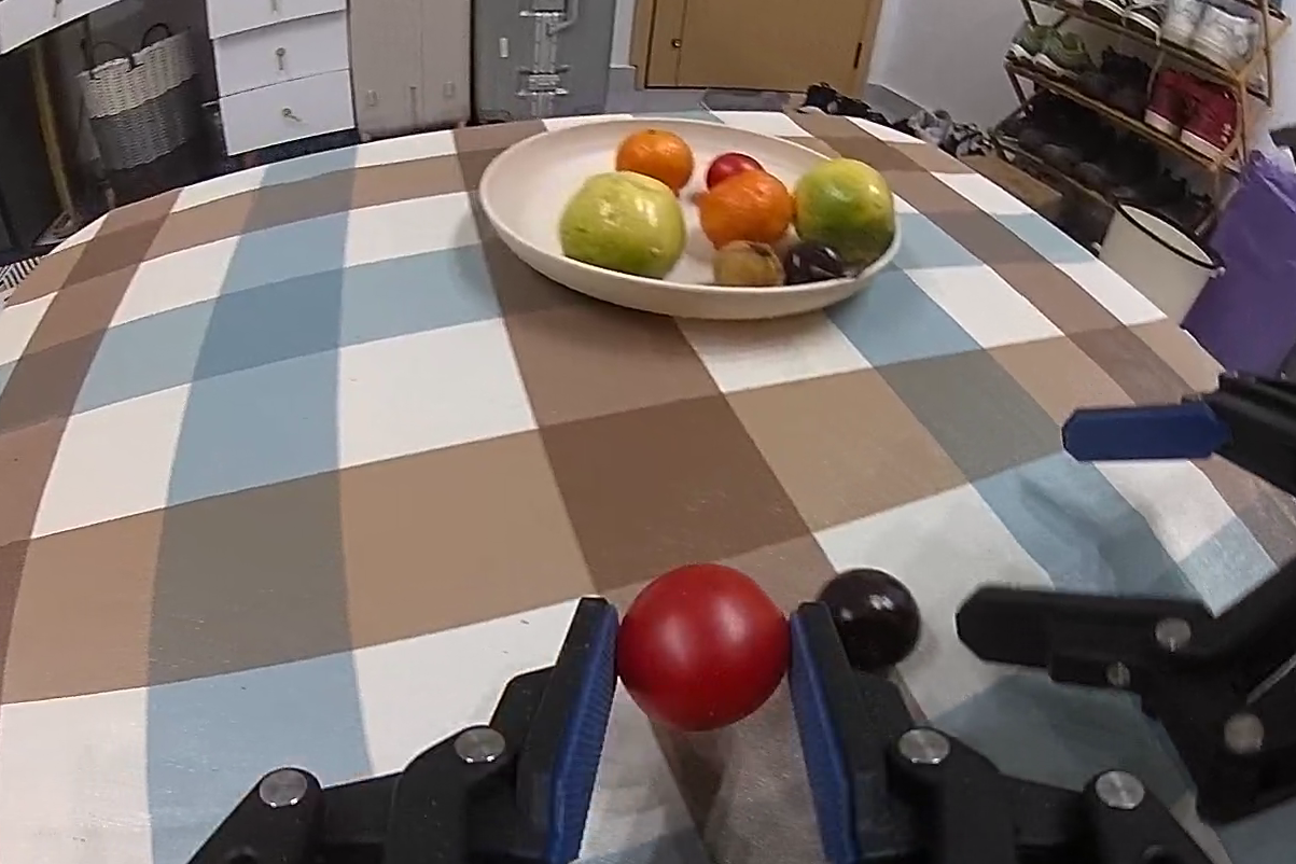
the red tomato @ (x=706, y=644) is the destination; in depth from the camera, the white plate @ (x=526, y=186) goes closer
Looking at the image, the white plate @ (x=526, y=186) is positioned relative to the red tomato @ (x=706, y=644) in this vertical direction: up.
